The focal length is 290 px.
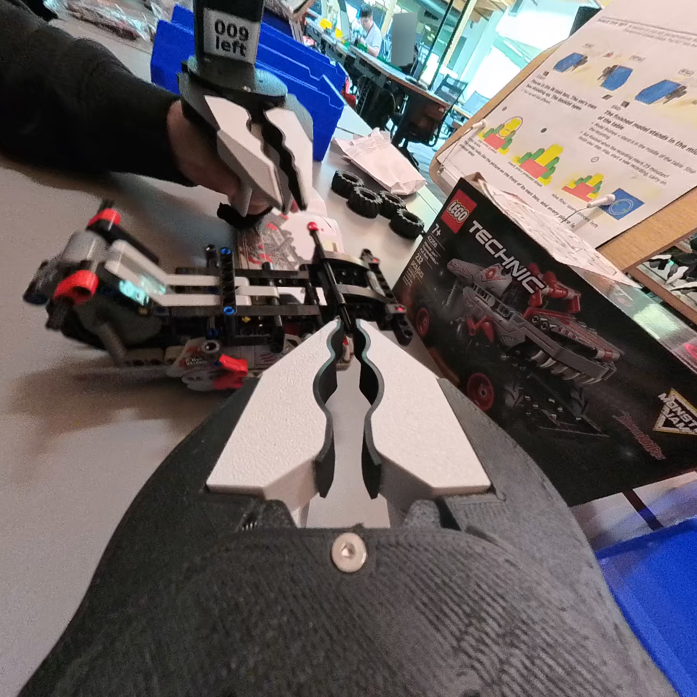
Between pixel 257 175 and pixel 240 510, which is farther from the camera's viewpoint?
pixel 257 175

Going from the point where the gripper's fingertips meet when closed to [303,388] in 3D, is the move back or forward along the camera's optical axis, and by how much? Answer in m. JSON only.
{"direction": "back", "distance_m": 0.063}

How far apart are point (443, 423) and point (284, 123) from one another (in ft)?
0.80

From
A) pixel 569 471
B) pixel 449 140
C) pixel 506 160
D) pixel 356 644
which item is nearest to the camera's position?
pixel 356 644

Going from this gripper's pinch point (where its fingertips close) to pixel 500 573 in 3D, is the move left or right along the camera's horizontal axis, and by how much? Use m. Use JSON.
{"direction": "right", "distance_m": 0.025}

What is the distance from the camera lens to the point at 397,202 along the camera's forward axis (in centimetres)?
52.9

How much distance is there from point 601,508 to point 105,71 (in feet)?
1.87

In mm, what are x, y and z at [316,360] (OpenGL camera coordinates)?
(-11, -4, -102)

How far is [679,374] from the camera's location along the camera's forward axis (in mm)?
159

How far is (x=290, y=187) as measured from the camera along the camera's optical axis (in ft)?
0.65

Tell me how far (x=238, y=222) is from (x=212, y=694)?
1.116 ft

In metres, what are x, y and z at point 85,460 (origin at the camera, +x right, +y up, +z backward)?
(-0.134, -0.057, -0.149)

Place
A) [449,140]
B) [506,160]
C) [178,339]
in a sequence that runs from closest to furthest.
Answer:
[178,339]
[506,160]
[449,140]

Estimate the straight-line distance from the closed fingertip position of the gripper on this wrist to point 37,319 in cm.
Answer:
20.0

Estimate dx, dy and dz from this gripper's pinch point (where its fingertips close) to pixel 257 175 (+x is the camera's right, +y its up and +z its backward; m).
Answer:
(-0.057, 0.094, -0.031)

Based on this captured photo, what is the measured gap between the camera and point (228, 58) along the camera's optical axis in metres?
0.23

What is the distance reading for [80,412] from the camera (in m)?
0.16

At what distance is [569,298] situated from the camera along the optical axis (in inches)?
7.88

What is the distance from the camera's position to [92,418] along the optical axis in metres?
0.16

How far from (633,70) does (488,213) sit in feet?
0.92

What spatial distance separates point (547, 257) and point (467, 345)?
0.09 metres

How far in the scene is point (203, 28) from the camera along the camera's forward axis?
0.21 meters

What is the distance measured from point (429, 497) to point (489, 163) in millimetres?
474

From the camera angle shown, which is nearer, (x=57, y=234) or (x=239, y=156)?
(x=239, y=156)

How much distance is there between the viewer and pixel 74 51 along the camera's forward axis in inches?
9.38

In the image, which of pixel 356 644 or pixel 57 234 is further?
pixel 57 234

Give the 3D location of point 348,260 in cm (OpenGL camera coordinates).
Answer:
(0.0, 5.4, -18.1)
